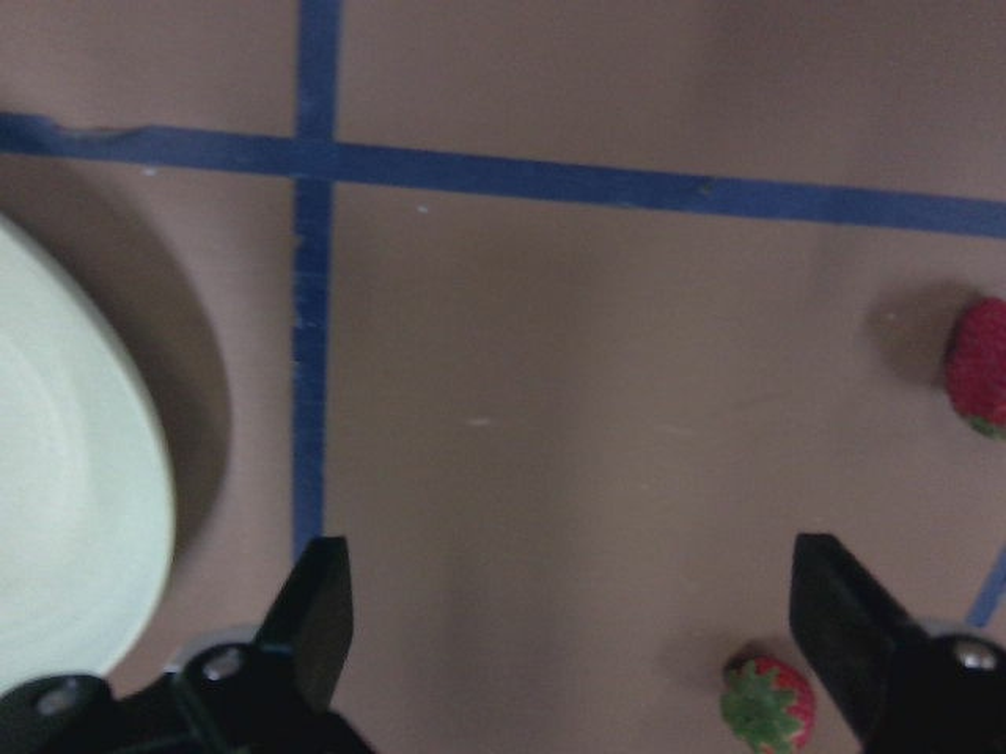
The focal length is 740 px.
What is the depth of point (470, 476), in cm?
22.7
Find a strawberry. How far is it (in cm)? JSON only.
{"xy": [766, 706], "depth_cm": 25.1}
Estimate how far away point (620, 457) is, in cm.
22.6
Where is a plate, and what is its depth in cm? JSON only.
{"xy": [85, 470], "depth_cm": 20.6}
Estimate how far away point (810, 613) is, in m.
0.13
